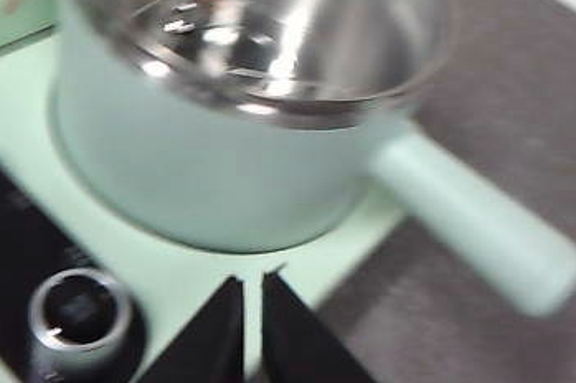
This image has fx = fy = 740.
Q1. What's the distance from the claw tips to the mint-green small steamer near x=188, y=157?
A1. 14.9 cm

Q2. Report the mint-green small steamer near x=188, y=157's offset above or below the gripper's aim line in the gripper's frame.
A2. down: 3.8 cm

